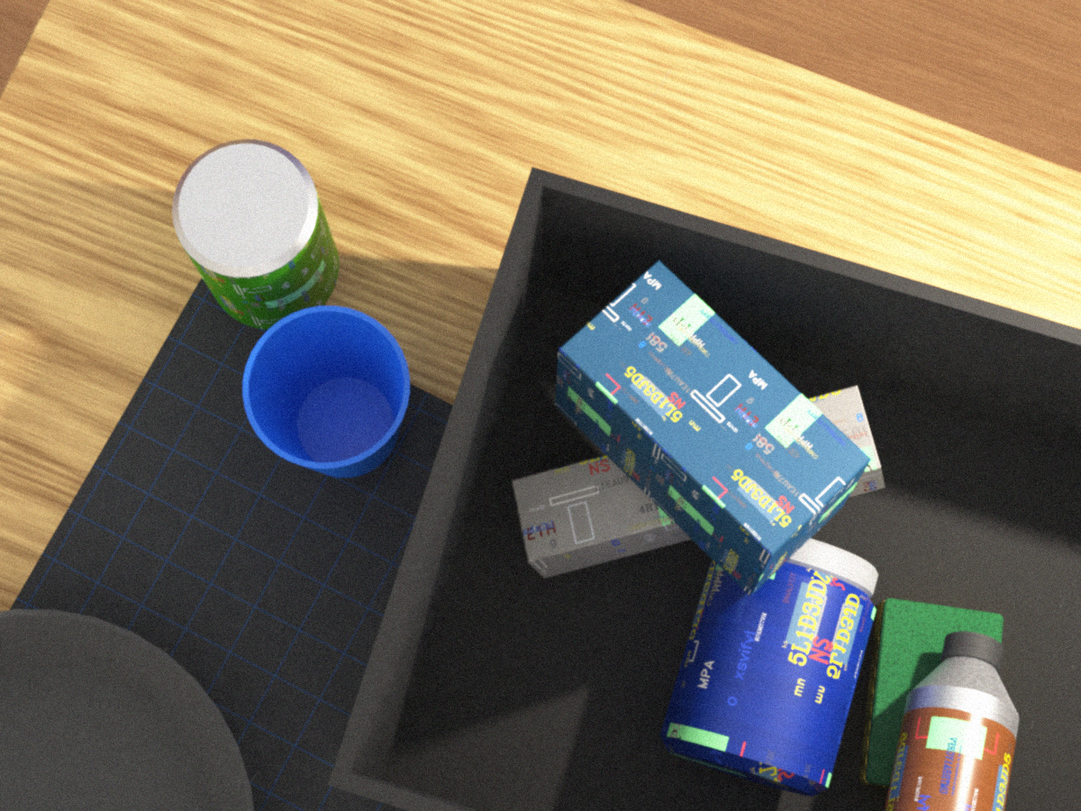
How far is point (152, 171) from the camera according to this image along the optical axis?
3.368 ft

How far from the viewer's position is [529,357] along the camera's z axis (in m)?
0.999

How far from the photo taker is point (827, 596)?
88.4cm

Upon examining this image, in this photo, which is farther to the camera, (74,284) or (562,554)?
(74,284)

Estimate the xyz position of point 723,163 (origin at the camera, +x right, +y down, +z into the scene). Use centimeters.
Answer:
(10.5, -13.9, 102.8)

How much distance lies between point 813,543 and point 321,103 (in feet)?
1.270

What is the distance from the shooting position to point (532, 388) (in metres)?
0.995

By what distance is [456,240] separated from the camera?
101.8cm

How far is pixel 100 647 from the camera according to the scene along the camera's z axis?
0.939 m

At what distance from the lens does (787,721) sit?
0.870 metres

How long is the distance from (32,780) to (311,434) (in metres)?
0.235

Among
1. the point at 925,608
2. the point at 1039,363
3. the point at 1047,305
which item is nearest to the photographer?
the point at 1039,363

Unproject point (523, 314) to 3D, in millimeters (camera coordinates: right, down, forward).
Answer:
(-9, -49, 949)

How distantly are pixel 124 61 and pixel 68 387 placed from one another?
196 millimetres

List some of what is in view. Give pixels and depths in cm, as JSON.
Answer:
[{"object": "jar", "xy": [774, 670], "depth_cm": 87.4}, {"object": "can", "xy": [256, 232], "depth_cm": 90.3}]

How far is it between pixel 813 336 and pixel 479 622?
235 mm

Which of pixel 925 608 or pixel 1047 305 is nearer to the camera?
pixel 925 608

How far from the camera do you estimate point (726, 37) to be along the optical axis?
181.8cm
